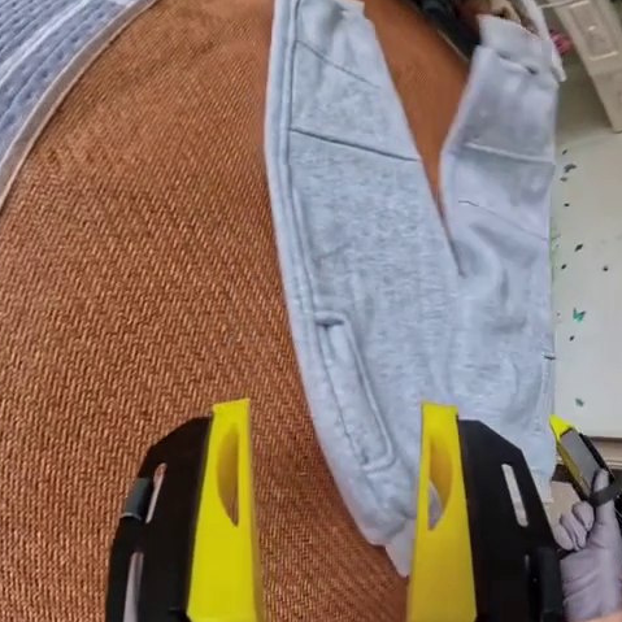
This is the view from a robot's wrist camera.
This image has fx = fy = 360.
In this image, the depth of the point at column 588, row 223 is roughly eighty-six inches.
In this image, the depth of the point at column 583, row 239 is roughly eighty-six inches.
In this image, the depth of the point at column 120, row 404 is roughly eleven inches.
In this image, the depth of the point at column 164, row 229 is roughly thirteen inches.
